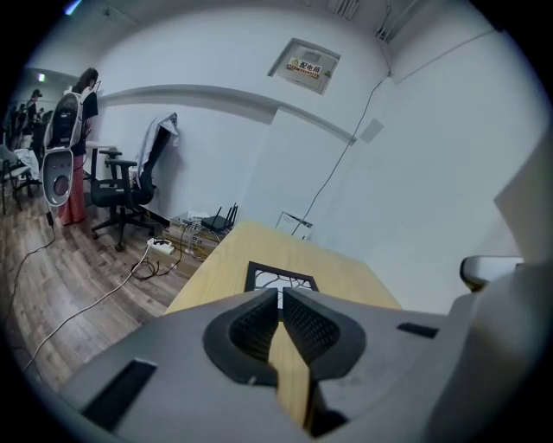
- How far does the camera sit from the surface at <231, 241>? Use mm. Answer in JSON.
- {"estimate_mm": 325}
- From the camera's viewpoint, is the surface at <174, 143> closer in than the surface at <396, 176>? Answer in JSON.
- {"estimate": false}
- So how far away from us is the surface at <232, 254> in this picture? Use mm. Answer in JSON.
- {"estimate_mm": 283}
